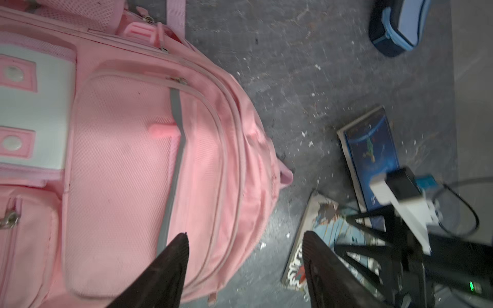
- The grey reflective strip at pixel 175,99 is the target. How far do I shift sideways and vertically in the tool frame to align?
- 74mm to the left; 46mm up
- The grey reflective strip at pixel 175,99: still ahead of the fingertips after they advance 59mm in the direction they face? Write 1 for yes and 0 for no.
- 1
